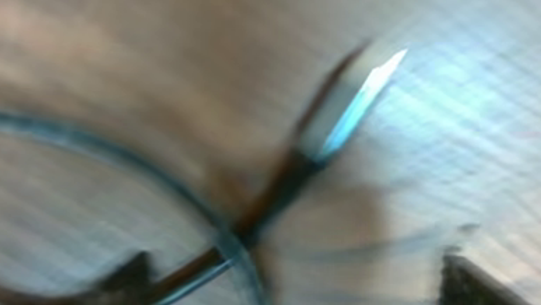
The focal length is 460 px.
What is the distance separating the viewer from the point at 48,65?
0.115 meters

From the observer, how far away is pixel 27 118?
0.386 feet

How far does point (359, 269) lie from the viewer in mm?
126

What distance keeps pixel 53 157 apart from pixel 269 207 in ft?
0.185

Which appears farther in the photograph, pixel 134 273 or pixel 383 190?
pixel 383 190

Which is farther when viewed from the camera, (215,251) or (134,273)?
(215,251)

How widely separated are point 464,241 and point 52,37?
121mm

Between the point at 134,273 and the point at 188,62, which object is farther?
the point at 188,62

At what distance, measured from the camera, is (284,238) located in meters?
0.124

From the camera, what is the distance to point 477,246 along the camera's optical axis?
4.92 inches

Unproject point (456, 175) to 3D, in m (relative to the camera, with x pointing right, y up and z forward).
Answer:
(0.051, -0.006, 0.121)

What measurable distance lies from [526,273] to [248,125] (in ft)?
0.292

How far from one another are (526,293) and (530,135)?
4.6cm

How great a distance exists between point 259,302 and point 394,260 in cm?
3.9

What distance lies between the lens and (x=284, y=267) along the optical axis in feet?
0.413

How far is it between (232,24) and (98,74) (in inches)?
1.42

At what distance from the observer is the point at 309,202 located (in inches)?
4.82

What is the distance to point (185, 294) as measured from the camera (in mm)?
127

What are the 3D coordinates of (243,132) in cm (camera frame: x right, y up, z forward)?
(-0.7, 0.5, 11.9)

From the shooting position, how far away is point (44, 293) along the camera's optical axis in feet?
0.416

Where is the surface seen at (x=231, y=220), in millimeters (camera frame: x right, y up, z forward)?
(-10, -18, 123)
